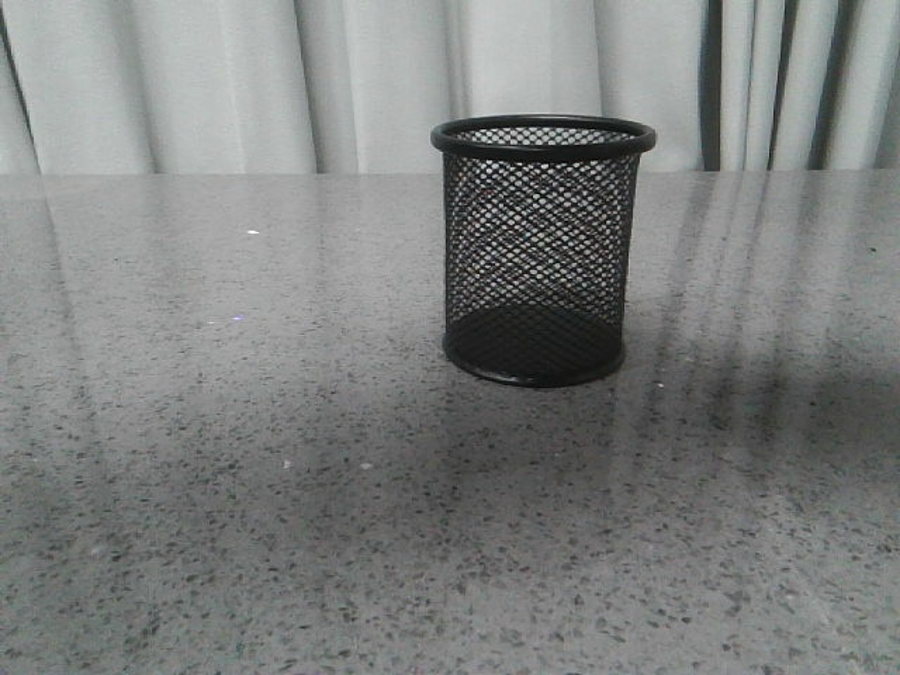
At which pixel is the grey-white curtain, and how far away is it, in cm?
(117, 86), 64.0 cm
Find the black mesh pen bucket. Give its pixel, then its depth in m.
(540, 217), 0.253 m
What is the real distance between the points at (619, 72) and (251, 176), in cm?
37.8
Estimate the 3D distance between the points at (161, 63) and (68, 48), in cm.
8.2
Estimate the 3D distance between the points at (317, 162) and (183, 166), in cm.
13.6
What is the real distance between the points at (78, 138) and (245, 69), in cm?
17.7
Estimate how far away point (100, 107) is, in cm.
64.3
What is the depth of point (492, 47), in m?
0.638
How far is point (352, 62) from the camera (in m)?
0.646
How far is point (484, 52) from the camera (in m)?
0.642
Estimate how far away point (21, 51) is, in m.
0.626
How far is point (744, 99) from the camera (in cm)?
66.0
